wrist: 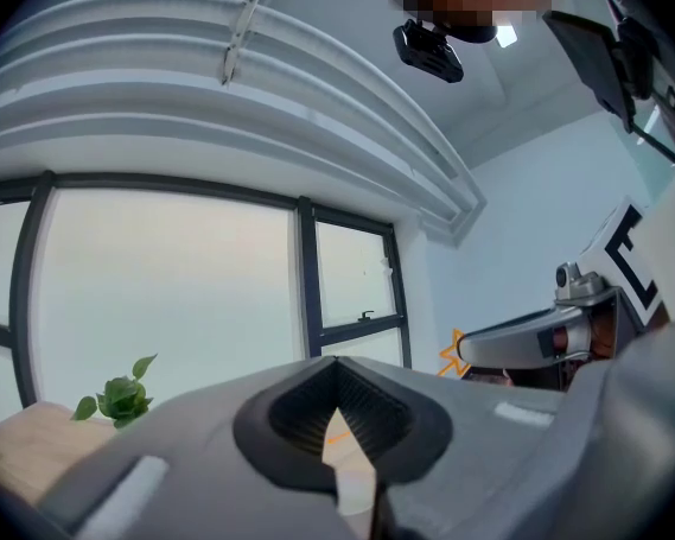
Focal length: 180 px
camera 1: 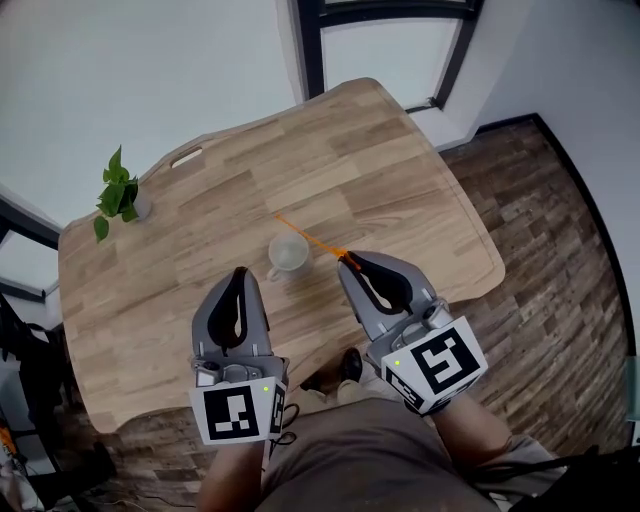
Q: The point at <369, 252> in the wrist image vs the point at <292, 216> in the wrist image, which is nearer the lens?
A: The point at <292, 216> in the wrist image.
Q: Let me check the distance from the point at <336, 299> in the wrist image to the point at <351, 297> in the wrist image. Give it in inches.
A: ~5.0 inches.
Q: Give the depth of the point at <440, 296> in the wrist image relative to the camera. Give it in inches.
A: ~54.4 inches.
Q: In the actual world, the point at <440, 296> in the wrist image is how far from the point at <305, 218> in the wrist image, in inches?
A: ~48.4 inches.
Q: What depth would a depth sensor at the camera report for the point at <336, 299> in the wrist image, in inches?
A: ~44.3 inches.
